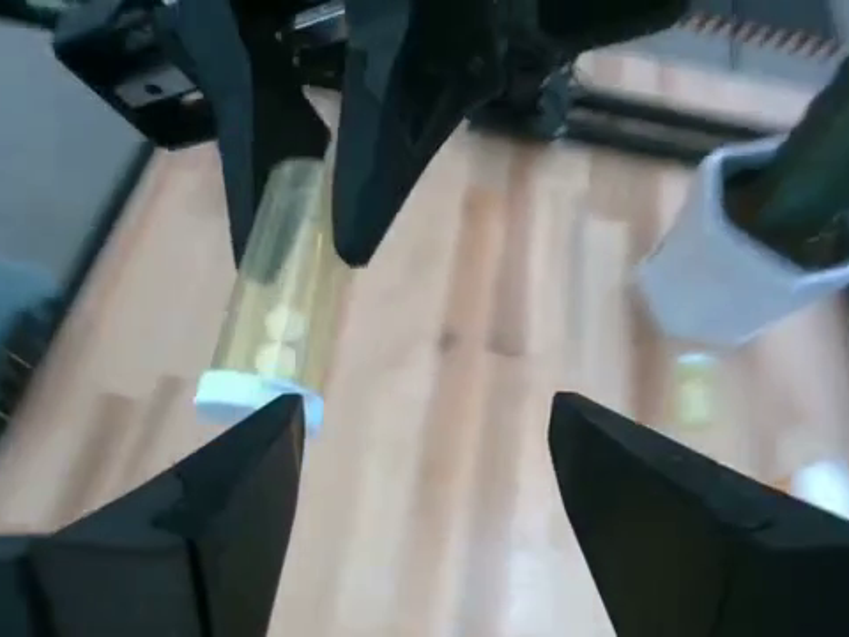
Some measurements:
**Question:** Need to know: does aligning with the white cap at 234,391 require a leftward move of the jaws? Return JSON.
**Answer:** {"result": true}

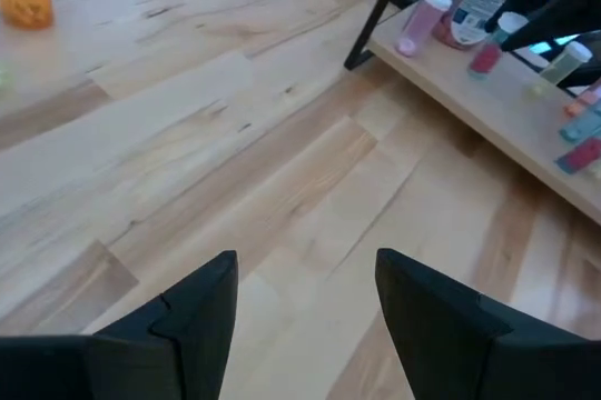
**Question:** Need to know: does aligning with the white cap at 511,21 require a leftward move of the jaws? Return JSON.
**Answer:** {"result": false}

